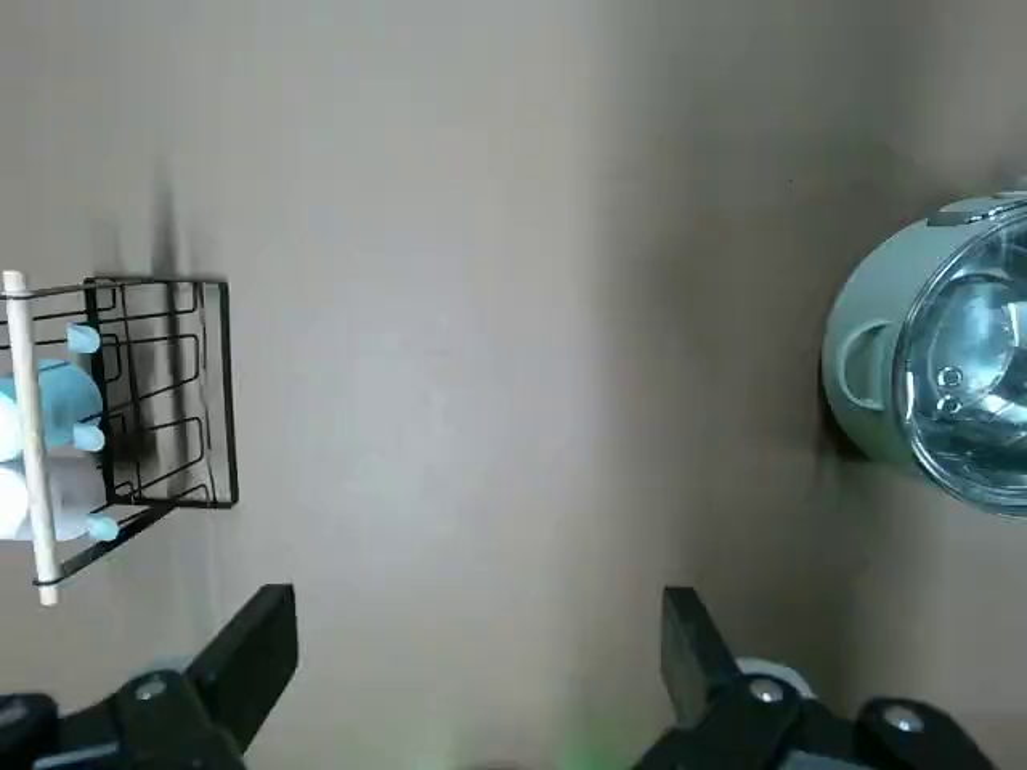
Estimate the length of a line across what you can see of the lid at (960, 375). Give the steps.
Actual size ≈ 19.4 cm
Opposite edges: (960, 249), (960, 498)
Size in pixels = 498 − 249 = 249 px
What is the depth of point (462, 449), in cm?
62.5
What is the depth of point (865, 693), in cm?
66.6
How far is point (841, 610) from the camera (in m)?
0.649
